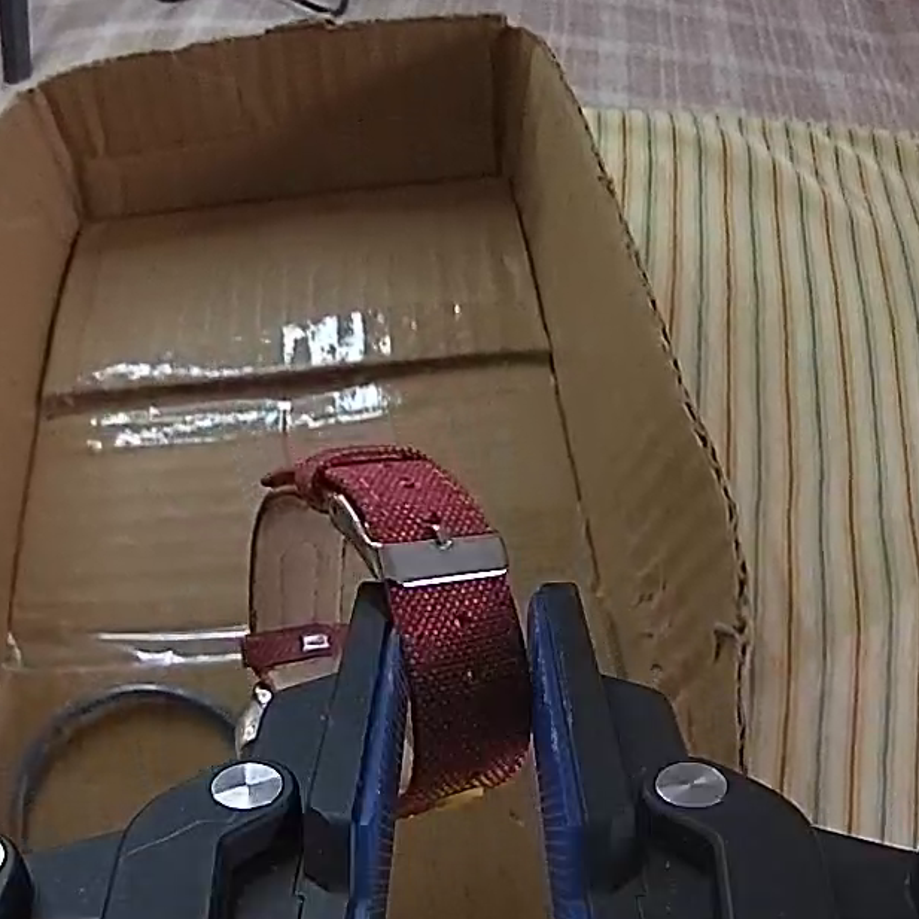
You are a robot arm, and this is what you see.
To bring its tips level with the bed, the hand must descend 8.3 centimeters.
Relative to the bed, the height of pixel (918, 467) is 0.0 centimeters.
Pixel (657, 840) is 12.3 centimeters above the bed.
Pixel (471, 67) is 4.8 centimeters above the bed.
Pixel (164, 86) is 5.3 centimeters above the bed.
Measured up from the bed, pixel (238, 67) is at 5.4 centimeters.
